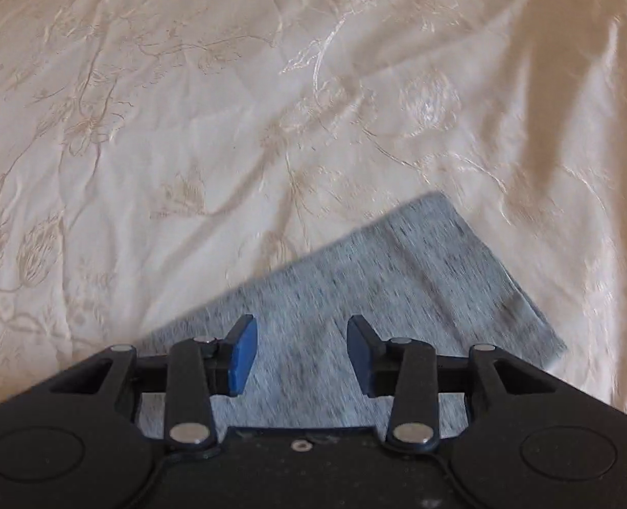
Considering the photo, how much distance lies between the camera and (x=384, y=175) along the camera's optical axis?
244 mm

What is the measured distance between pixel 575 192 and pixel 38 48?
2.224 ft

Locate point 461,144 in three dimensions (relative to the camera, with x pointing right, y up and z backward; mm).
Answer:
(104, 76, -245)

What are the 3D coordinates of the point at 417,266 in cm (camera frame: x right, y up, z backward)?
(6.1, -0.7, -21.8)

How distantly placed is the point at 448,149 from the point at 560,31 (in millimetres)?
177

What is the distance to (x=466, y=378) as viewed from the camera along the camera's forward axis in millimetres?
86

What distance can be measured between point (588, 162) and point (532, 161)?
1.76 inches

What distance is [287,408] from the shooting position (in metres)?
0.19

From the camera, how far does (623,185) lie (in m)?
0.20

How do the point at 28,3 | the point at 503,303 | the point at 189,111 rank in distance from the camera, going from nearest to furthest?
the point at 503,303 < the point at 189,111 < the point at 28,3

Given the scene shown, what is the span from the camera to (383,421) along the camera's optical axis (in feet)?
0.60

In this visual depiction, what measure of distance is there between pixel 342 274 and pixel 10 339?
0.25 metres

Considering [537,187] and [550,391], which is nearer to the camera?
[550,391]

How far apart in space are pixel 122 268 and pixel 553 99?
337 millimetres

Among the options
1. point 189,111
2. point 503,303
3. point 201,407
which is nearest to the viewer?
point 201,407

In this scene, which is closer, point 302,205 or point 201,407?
point 201,407

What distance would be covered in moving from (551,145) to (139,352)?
308 millimetres

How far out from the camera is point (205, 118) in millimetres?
277

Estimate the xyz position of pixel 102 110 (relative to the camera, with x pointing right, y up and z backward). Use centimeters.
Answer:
(-19.6, 13.1, -29.6)

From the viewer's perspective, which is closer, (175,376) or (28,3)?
(175,376)

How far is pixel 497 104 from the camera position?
0.25 meters

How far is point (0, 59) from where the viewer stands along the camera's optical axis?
1.370 ft

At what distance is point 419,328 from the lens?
0.668 ft
